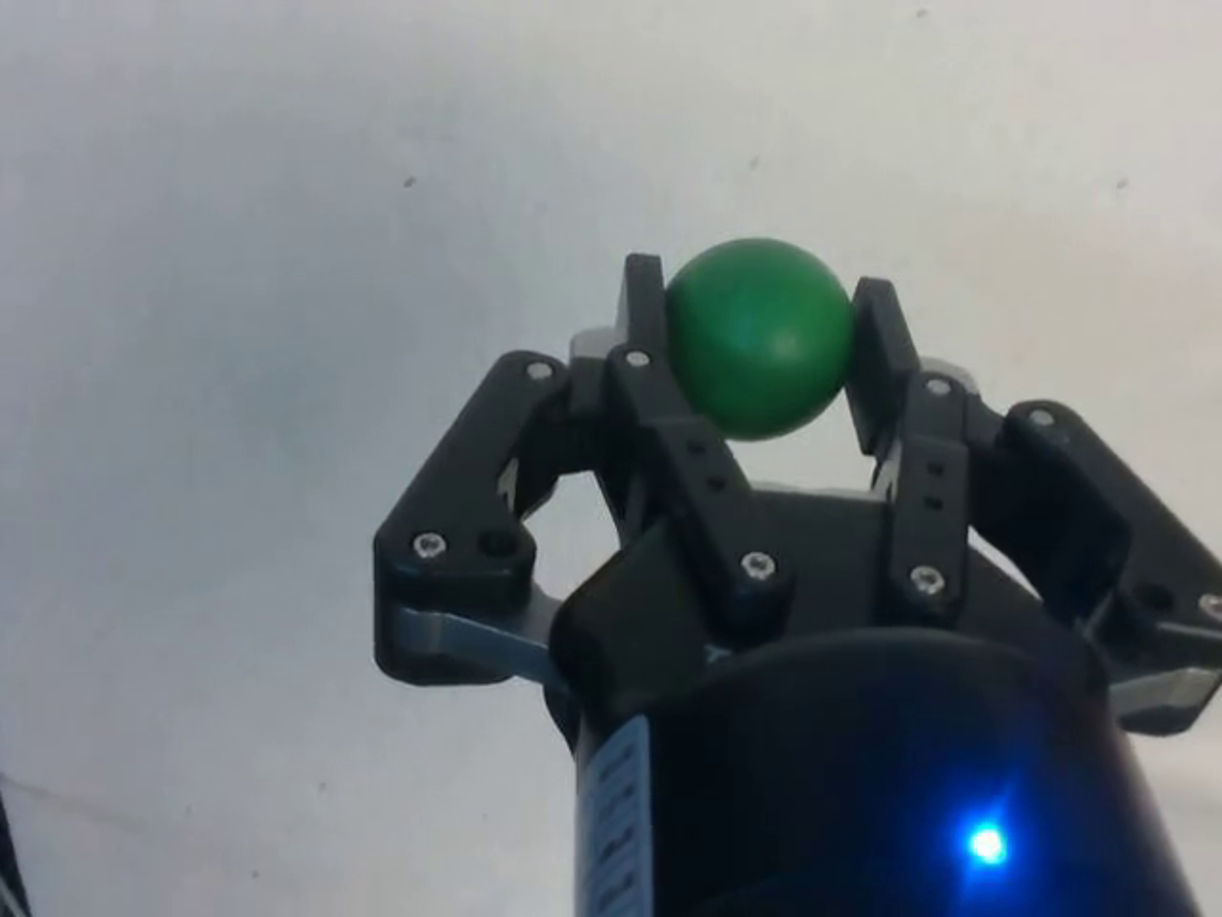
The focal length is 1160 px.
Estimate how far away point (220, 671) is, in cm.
52.5
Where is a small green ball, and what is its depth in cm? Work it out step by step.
Pixel: (757, 310)
Opposite edges: (759, 239), (759, 438)
Size in pixels = 438 − 239 = 199 px
Physical size ≈ 3.6 cm
Distance from the camera = focal length × physical size ÷ size in pixels = 1160 × 3.6 ÷ 199 = 21.0 cm
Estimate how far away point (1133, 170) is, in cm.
39.2
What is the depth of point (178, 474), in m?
0.456
